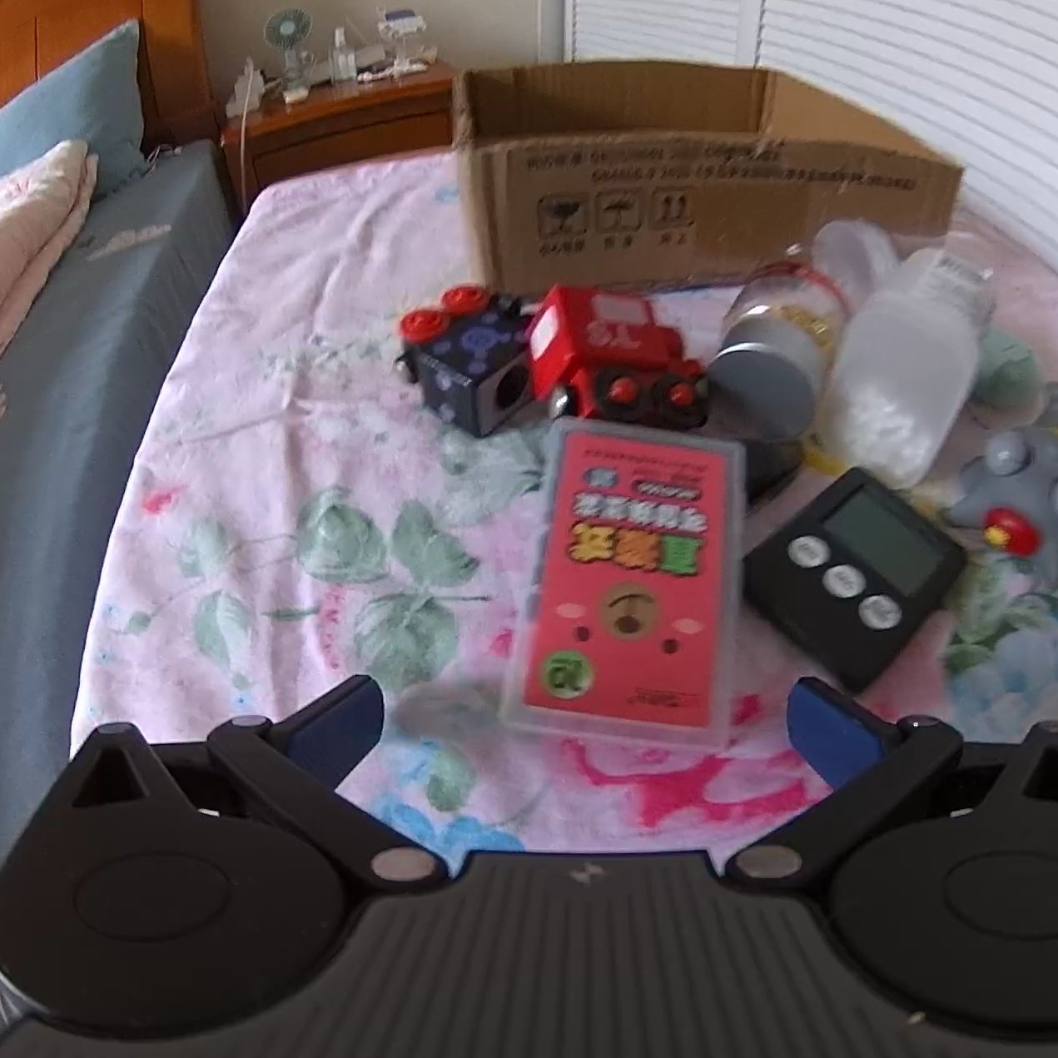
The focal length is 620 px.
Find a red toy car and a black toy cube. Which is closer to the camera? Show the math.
Red toy car: pixel (604, 360), depth ~ 18.0 cm
Black toy cube: pixel (466, 350), depth ~ 20.0 cm
Comparison: 18.0 < 20.0
Closer to the camera: red toy car
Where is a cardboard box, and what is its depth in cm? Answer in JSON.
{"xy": [595, 172], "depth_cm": 21.8}
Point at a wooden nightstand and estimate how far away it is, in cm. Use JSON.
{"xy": [332, 127], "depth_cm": 86.1}
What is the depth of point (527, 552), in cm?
18.4
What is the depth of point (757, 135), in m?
0.424
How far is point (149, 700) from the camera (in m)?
0.148
